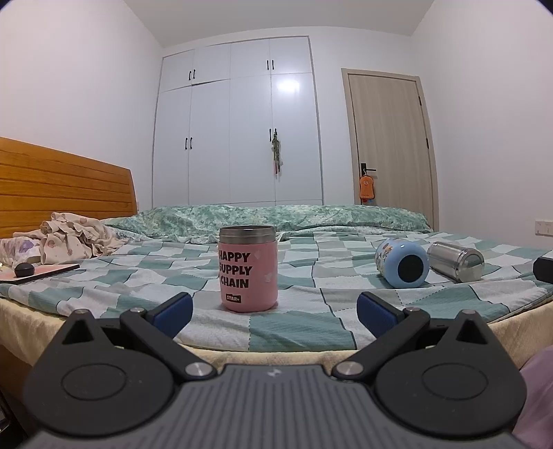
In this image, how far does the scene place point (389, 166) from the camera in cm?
236.4

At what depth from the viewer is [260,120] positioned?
241.7 centimetres

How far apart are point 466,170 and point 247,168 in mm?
2082

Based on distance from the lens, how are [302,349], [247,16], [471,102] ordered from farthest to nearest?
[247,16], [471,102], [302,349]

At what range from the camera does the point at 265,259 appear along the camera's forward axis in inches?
13.42

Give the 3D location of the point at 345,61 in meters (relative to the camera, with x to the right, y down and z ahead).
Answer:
(0.751, -1.862, 2.329)

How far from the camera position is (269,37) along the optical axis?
7.748ft

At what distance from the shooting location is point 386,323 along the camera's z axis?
0.344ft

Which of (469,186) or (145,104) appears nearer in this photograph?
(469,186)

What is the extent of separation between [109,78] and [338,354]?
2.533 m

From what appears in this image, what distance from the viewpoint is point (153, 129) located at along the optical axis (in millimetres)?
2493

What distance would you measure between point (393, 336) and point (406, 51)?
344.8cm

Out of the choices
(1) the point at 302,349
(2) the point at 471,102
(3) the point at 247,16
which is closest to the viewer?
(1) the point at 302,349

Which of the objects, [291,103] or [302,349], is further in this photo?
[291,103]

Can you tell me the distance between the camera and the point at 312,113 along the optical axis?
2.382 meters

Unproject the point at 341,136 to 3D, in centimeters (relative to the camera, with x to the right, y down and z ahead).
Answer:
(63.5, -92.9, 237.8)

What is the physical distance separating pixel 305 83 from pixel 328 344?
8.880ft

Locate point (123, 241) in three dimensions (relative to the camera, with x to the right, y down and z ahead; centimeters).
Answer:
(-71.8, 4.8, 105.9)

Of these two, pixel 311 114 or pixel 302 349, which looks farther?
pixel 311 114

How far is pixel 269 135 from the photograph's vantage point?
2419 mm

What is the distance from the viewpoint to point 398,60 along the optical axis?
7.488ft

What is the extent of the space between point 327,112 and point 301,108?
269 millimetres

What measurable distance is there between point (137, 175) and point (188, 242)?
1641 mm
